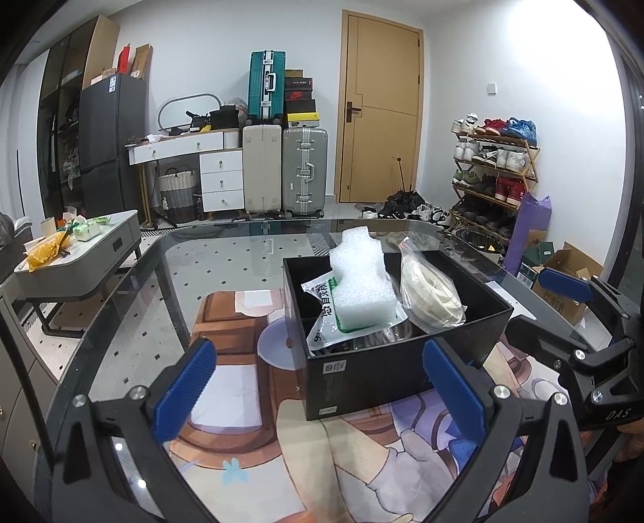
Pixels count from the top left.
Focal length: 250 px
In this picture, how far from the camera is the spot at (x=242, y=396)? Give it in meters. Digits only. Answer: 0.170
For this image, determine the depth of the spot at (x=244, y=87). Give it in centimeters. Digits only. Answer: 170.5
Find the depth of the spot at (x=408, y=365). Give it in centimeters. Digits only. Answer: 14.6
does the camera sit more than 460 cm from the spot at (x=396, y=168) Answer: Nope.
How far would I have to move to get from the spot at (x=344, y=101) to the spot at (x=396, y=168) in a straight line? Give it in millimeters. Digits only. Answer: 897
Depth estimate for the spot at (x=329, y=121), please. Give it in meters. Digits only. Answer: 2.063
